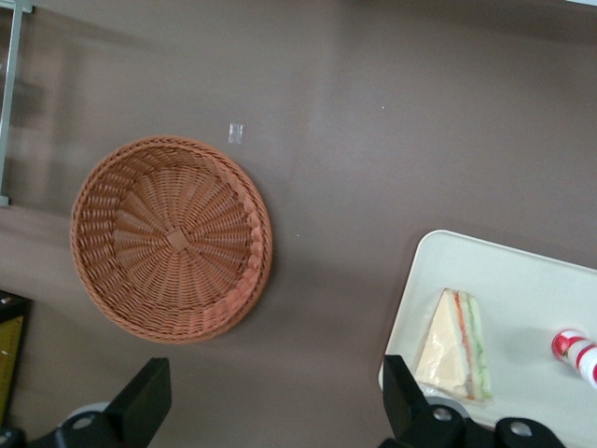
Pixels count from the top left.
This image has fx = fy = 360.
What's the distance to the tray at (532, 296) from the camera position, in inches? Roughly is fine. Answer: ~21 in
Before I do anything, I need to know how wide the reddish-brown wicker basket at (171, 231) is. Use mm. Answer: ~291 mm
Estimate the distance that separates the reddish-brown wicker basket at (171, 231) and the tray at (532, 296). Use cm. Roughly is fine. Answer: ~54 cm
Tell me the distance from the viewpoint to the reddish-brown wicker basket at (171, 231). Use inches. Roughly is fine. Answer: ~22 in
